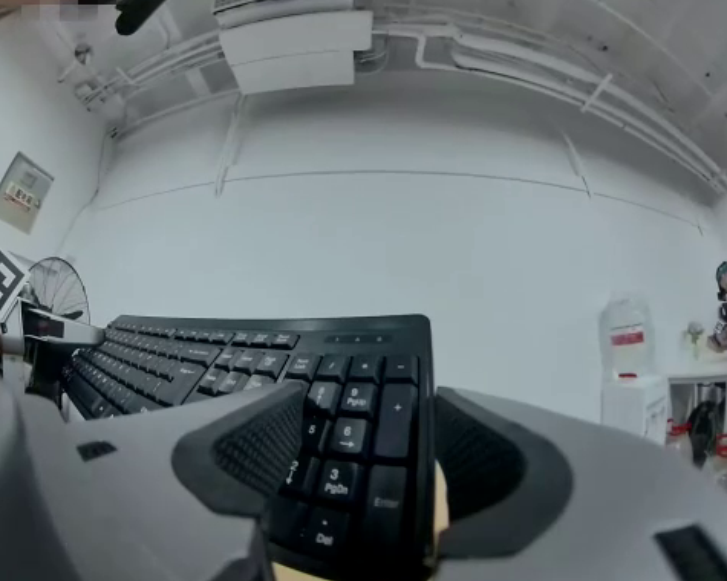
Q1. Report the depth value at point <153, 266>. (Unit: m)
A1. Around 1.137 m

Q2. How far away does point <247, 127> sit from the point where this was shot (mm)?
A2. Around 1395 mm

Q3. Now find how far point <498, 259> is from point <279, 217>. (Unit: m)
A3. Around 1.176 m

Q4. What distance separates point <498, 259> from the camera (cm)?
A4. Around 107.9 cm

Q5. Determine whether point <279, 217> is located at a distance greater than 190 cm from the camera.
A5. No

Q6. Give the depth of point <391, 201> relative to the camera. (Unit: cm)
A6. Around 117.8 cm

